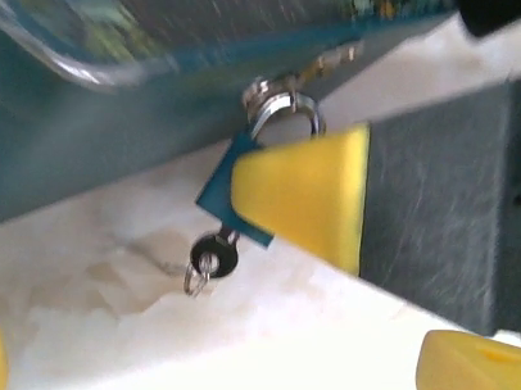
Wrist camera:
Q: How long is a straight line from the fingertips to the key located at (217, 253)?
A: 44 mm
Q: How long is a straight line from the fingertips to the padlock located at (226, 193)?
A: 51 mm
